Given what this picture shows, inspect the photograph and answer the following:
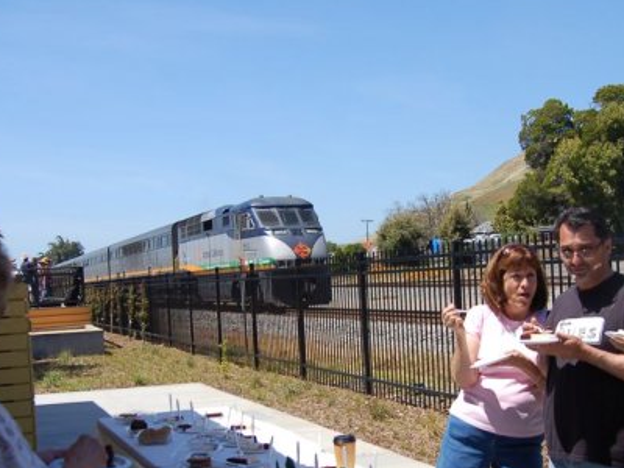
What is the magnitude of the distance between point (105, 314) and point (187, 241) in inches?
204

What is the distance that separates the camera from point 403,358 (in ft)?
34.9

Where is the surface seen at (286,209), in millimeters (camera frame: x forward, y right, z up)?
(26653, -768, 718)

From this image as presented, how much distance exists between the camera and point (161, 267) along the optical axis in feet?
114

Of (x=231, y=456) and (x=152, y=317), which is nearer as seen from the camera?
(x=231, y=456)

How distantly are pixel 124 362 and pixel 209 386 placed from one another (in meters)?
4.52

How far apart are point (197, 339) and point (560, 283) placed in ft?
36.3

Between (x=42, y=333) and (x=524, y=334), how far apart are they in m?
17.0

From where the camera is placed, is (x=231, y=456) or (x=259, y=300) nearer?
(x=231, y=456)

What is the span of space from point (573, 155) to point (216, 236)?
38458mm

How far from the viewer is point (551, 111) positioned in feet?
228

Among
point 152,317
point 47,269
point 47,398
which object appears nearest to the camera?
point 47,398

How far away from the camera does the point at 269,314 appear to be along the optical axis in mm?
14258

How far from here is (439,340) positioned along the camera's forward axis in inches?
431

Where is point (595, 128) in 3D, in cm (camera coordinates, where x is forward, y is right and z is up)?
(6186, 1989, 736)

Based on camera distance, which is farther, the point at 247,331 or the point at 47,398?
the point at 247,331

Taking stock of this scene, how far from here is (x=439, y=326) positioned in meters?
10.2

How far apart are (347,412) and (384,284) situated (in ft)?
5.37

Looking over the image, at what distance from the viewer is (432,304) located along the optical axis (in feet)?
32.4

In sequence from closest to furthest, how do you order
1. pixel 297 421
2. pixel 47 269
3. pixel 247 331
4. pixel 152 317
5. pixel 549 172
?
pixel 297 421
pixel 247 331
pixel 152 317
pixel 47 269
pixel 549 172

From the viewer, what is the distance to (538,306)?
4.06 m

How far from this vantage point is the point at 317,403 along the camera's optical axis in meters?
10.8

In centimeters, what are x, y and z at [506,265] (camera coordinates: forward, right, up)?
(397, 88, -15)
